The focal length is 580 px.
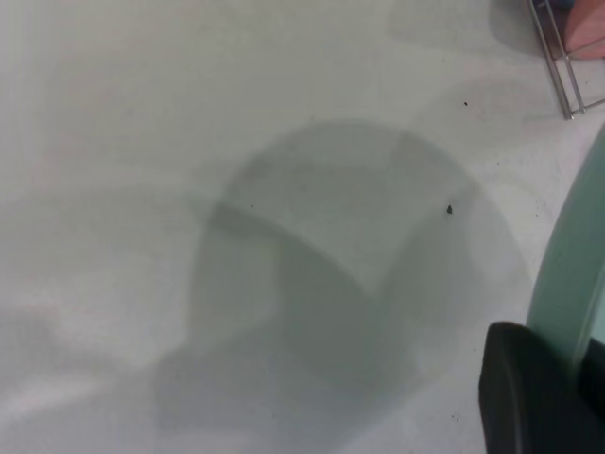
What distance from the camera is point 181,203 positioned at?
0.680ft

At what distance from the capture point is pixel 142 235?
197mm

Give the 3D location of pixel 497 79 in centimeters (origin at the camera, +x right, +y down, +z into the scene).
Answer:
(10.9, -8.9, 33.6)

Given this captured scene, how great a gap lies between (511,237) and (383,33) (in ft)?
0.423

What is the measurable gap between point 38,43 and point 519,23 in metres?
0.286

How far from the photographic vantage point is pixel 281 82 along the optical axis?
0.244 metres

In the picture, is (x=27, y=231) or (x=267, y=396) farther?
(x=267, y=396)

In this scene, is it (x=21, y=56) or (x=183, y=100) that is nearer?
(x=21, y=56)

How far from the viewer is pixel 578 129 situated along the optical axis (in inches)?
14.95

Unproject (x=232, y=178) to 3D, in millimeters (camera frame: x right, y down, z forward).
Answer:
(-29, -21, 221)

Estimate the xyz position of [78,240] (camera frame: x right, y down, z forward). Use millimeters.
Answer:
(-73, 2, 185)

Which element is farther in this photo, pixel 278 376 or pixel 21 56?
pixel 278 376

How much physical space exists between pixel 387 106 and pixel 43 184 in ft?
0.532

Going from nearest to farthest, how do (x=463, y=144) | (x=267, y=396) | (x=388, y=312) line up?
(x=267, y=396), (x=388, y=312), (x=463, y=144)

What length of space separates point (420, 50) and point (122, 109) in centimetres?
16.6

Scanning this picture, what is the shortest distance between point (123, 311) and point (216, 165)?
0.064 m

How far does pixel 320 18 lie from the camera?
26.4cm

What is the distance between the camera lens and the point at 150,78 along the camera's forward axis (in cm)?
20.8

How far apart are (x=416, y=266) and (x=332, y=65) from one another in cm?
10.0

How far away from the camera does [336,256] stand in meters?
0.245

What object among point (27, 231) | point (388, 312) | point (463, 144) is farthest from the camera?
point (463, 144)

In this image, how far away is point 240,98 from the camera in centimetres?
23.1

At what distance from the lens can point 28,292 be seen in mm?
174
